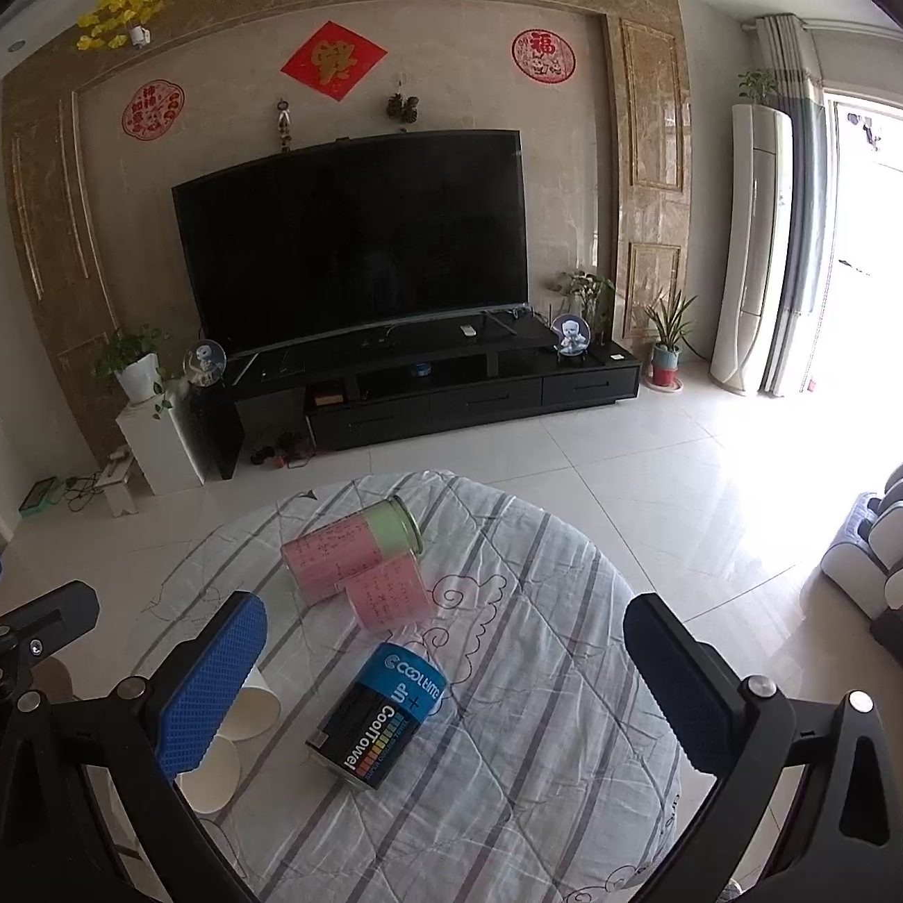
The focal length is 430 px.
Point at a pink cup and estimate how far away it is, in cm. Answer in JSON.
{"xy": [390, 597], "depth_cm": 36.4}
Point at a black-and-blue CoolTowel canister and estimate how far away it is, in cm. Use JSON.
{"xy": [398, 688], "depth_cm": 28.7}
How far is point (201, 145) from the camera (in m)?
1.191
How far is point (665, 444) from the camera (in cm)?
176.2
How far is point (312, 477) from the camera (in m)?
1.769
